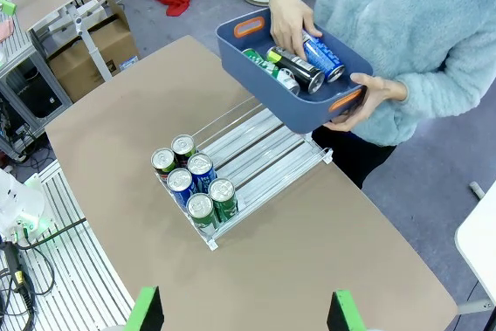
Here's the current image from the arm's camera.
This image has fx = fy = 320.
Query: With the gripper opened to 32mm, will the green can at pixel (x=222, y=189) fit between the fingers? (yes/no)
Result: no
